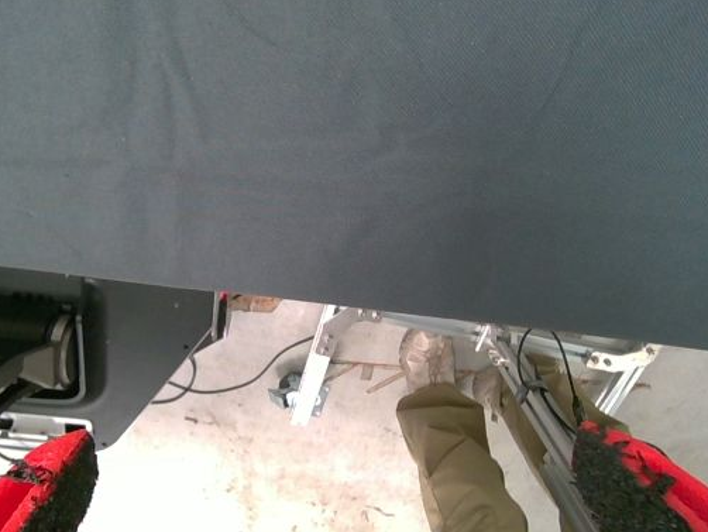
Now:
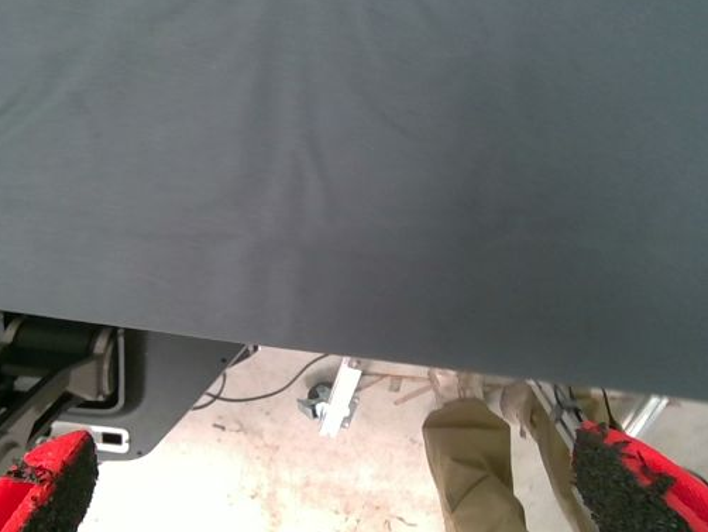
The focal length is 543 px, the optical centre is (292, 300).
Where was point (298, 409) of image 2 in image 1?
[269, 400]
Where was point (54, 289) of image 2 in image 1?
out of view
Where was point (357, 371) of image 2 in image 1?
[325, 358]
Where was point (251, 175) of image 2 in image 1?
[116, 93]
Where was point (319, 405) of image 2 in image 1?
[290, 394]
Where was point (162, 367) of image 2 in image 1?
[124, 355]
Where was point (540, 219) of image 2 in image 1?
[423, 136]
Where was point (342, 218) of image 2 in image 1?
[216, 139]
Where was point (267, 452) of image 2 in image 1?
[241, 444]
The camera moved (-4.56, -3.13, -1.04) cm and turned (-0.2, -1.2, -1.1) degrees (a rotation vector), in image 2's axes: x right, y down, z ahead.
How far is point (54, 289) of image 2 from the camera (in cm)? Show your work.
In image 1: out of view, so can't triangulate
Depth by eye ≈ 24.3 cm
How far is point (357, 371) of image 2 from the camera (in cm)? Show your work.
In image 1: (325, 358)
Lens distortion: small
With the camera's turn undone = (325, 358) rotated by (0.2, 1.2, 1.1) degrees = (335, 357)
Disparity in x = 335 - 357 = -22 px
Pixels from centre = 335 - 292 = 43 px
Depth = (focal length · move right - pixels from centre · move ahead) / disparity = (543 · (-4.56) - 43 · (-1.04)) / (-22) = (-2476.08 - (-44.72)) / (-22) = -2431.36 / (-22) = 110.5 cm
